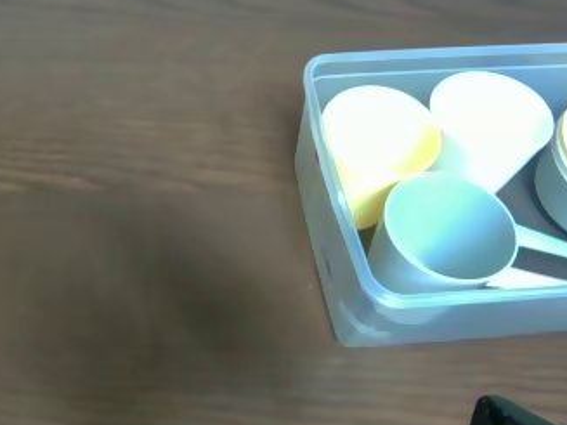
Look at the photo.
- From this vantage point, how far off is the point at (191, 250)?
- 404 mm
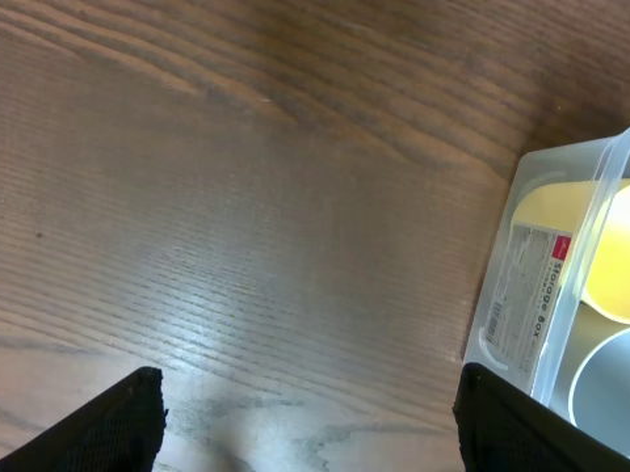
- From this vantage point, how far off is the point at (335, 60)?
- 269 mm
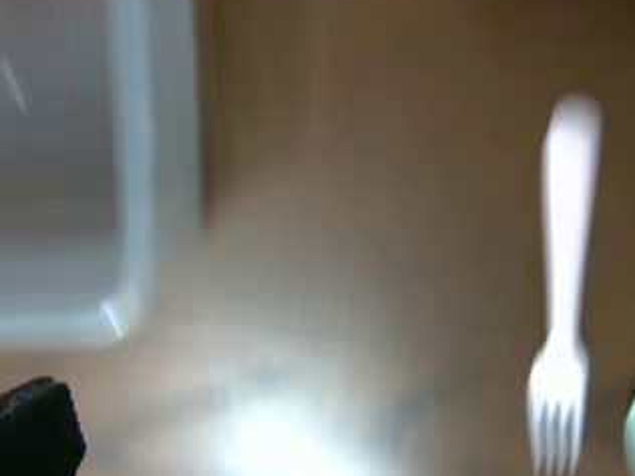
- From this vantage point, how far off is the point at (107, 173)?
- 312 mm
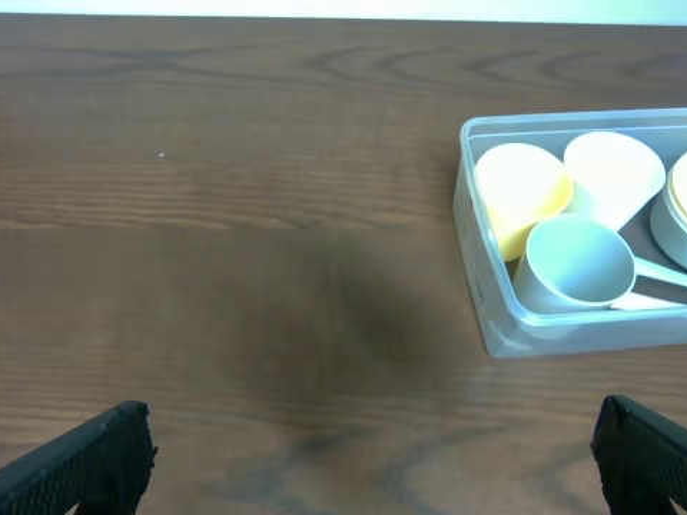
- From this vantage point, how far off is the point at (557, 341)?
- 338 mm
